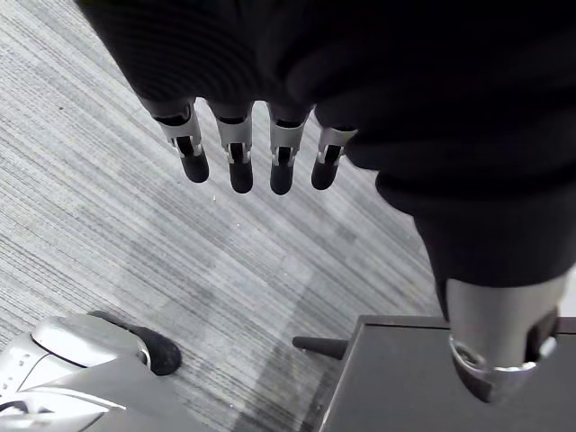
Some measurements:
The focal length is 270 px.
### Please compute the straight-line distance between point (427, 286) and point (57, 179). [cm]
91.7

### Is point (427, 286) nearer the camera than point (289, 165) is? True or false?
false

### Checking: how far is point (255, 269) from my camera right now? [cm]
59.9

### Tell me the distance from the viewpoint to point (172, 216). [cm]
54.8

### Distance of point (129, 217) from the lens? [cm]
51.8

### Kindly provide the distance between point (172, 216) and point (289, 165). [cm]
44.5

